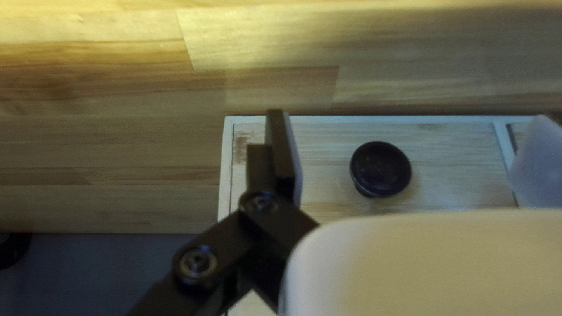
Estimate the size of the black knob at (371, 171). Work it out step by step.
Real size ~ 3.1 cm
Edge pixels: (351, 176), (409, 162)
Size in pixels = sqrt((409 - 351)**2 + (176 - 162)**2) = 60 px
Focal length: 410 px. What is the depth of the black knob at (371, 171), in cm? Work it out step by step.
Distance = focal length * real size / size in pixels = 410 * 3.1 / 60 = 21.2 cm
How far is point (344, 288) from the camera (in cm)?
6.6
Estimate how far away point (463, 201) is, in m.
0.216
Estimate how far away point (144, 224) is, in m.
0.529
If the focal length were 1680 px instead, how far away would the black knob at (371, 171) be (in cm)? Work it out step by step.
Distance = focal length * real size / size in pixels = 1680 * 3.1 / 60 = 86.8 cm
